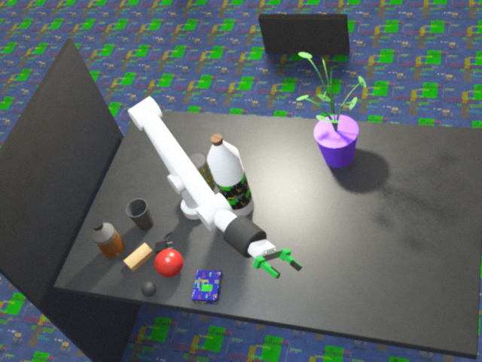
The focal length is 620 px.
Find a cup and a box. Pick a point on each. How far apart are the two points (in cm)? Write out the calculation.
Cup: at (140, 213), depth ≈ 188.5 cm
Box: at (138, 257), depth ≈ 179.7 cm
Offset across the image ≈ 12.3 cm
Depth offset = 188.5 - 179.7 = 8.8 cm
Total distance = √(offset across the image² + depth offset²) = √(12.3² + 8.8²) = 15.1 cm
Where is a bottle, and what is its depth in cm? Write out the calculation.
Pixel: (108, 240)
Edges: (98, 245), (116, 233)
Span in the image = √((116 - 98)² + (245 - 233)²) = 22 px
Real span ≈ 6.3 cm
Distance from the camera = focal length · real span / span in the image = 620 · 6.3 / 22 = 177.5 cm
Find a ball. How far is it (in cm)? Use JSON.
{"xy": [148, 289], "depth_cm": 170.4}
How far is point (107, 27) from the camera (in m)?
3.965
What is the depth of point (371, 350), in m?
2.352
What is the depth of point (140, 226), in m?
1.856
